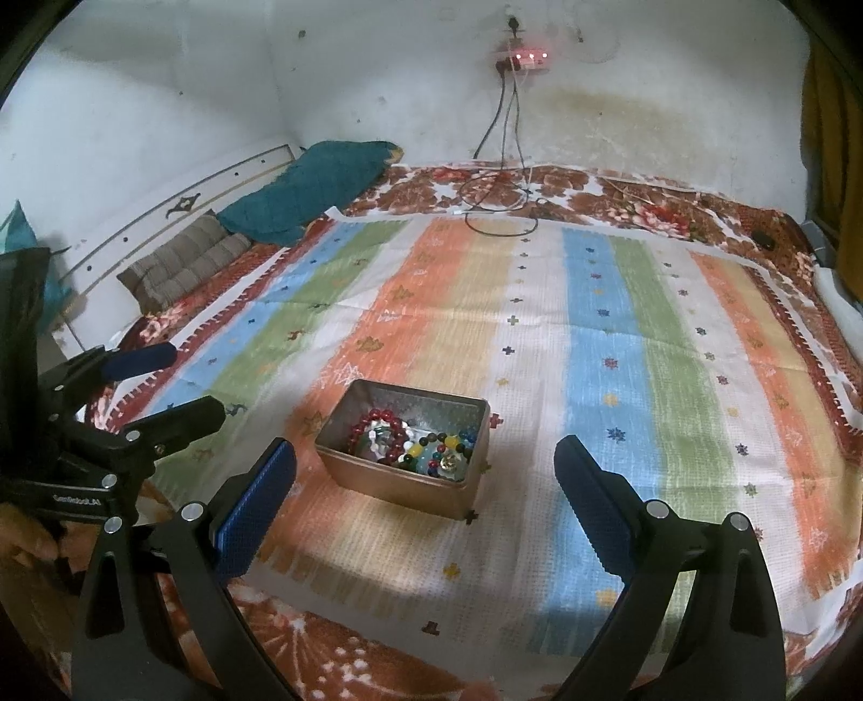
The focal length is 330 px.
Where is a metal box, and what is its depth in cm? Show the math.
Location: (430, 412)
Opposite edges: (388, 501), (416, 388)
Span in pixels = sqrt((416 - 388)^2 + (501 - 388)^2) = 116 px
Physical span ≈ 11.0 cm
Depth = focal length * physical span / span in pixels = 330 * 11.0 / 116 = 31.3 cm
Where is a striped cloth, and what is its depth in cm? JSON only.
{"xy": [663, 351], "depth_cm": 38.8}
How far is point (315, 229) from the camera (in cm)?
82.8
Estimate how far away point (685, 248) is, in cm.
61.4
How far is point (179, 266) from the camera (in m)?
0.69
